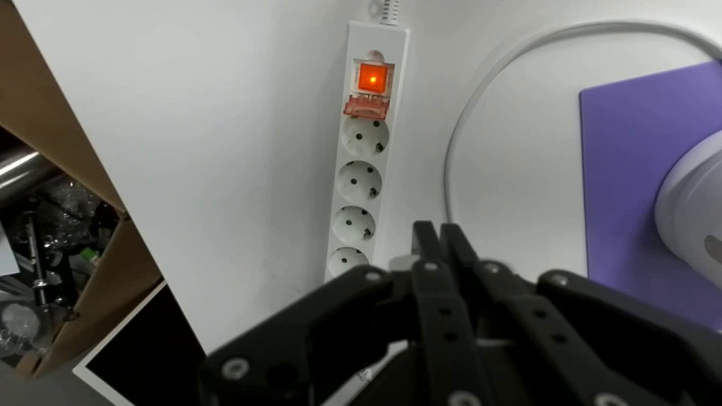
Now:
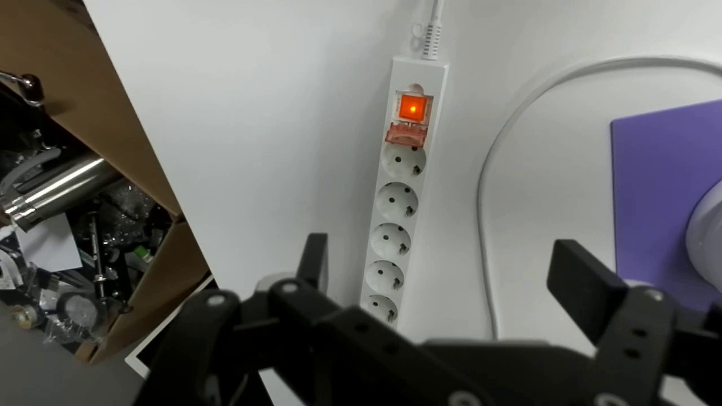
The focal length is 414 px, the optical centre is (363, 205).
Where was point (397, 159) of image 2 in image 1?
[358, 136]
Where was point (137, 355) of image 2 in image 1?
[87, 365]
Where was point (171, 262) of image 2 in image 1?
[119, 263]
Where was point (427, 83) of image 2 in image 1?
[387, 50]
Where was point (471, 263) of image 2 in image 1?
hidden
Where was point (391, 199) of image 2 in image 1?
[353, 181]
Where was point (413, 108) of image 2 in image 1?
[373, 78]
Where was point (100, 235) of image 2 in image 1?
[39, 237]
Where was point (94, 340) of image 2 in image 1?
[37, 351]
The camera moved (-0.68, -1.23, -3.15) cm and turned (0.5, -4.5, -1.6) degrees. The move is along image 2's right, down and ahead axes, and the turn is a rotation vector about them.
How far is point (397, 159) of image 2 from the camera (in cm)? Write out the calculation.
In image 1: (358, 136)
Lens distortion: small
With the camera's turn undone = (358, 136) rotated by (-0.5, 4.5, 1.6) degrees = (392, 140)
Parallax in y = 140 - 159 = -19 px
Pixels from centre = 140 - 205 = -65 px
Depth = (focal length * move down - pixels from centre * move ahead) / parallax = (414 * (-1.23) - (-65) * (-3.15)) / (-19) = (-509.22 - 204.75) / (-19) = -713.97 / (-19) = 37.6 cm
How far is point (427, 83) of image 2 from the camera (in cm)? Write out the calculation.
In image 1: (387, 50)
Lens distortion: small
With the camera's turn undone = (387, 50) rotated by (-0.5, 4.5, 1.6) degrees = (424, 54)
Parallax in y = 54 - 83 = -29 px
Pixels from centre = 54 - 205 = -151 px
Depth = (focal length * move down - pixels from centre * move ahead) / parallax = (414 * (-1.23) - (-151) * (-3.15)) / (-29) = (-509.22 - 475.65) / (-29) = -984.87 / (-29) = 34.0 cm
